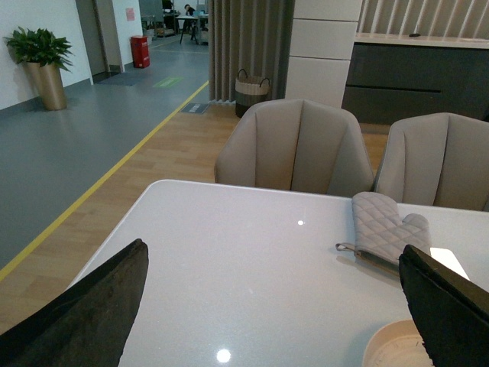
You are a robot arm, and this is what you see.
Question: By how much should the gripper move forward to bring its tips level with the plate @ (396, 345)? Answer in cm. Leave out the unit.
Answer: 18

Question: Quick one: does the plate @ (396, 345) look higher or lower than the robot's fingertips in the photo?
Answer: lower

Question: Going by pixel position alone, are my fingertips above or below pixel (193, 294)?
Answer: above

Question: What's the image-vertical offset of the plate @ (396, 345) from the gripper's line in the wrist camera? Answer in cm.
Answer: 33 down

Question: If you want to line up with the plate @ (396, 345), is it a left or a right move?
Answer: right

